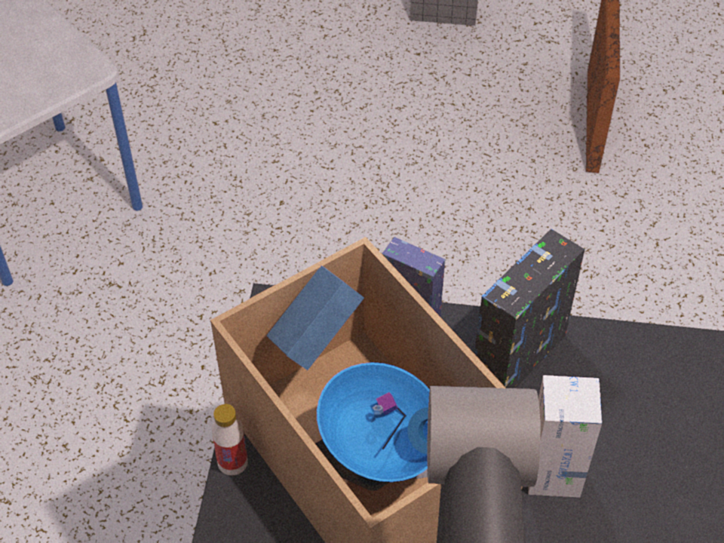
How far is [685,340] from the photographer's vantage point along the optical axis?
1.88m

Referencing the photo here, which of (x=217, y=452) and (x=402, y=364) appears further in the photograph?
(x=402, y=364)

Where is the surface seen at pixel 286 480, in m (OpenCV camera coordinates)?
(-0.106, 0.296, 1.685)

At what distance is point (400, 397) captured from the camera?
5.488 feet

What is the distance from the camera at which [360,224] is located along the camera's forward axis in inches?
119.72

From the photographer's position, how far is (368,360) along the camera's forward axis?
1.85 m

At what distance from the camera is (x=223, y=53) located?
11.321 feet

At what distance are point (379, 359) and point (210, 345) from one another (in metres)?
1.03

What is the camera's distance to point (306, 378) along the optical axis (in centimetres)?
183.0

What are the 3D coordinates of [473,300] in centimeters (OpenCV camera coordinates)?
(26.9, 7.0, 288.7)

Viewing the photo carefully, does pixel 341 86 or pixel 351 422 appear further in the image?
pixel 341 86

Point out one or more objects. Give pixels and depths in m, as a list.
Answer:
- box (566, 434): 1.574 m
- cube (387, 403): 1.643 m

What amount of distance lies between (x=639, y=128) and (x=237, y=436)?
1.95m

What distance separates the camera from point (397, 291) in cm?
169.2

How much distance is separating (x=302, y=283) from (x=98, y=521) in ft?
3.56

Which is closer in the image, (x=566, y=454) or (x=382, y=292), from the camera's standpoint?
(x=566, y=454)

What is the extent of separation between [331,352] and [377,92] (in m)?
1.62

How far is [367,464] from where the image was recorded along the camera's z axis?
5.305 ft
